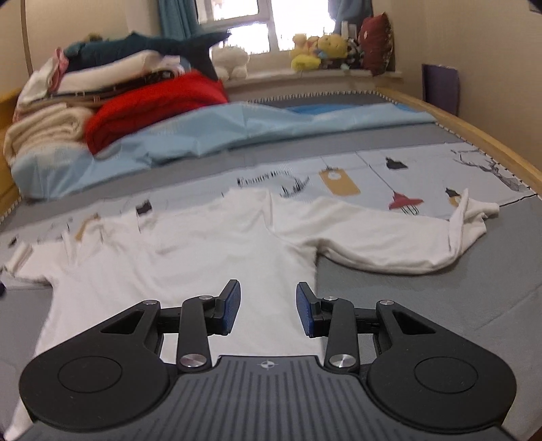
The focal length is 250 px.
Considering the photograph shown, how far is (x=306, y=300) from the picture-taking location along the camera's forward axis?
10.2 cm

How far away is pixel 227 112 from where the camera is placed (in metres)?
0.745

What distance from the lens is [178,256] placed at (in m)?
0.409

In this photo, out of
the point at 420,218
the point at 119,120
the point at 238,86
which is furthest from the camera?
the point at 238,86

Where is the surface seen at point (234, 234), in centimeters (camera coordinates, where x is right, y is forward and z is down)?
(-5.9, 43.3, 1.2)

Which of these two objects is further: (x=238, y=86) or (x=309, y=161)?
(x=238, y=86)

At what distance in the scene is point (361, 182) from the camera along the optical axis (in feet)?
1.656

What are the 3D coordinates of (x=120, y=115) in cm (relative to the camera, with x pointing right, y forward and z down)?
(-53.5, 73.1, -40.1)

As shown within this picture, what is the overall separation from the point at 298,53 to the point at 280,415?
1599 mm

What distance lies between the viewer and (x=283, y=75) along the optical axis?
1186mm

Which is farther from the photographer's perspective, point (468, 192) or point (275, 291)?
point (468, 192)

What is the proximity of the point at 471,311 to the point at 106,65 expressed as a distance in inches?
52.76

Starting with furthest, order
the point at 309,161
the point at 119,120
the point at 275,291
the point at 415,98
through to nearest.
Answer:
1. the point at 415,98
2. the point at 119,120
3. the point at 309,161
4. the point at 275,291

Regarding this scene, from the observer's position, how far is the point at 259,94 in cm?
123.8

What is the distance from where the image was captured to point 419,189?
1.503 ft

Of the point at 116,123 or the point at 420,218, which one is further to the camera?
the point at 116,123

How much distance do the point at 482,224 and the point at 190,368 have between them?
50.9cm

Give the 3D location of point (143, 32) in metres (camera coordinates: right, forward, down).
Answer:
(-0.800, 1.107, -1.241)

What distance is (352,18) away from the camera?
4.198 feet

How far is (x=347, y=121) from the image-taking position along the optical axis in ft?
2.589

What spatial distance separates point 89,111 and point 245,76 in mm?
833

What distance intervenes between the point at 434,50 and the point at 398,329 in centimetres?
159.4

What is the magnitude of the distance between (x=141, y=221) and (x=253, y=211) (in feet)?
0.851
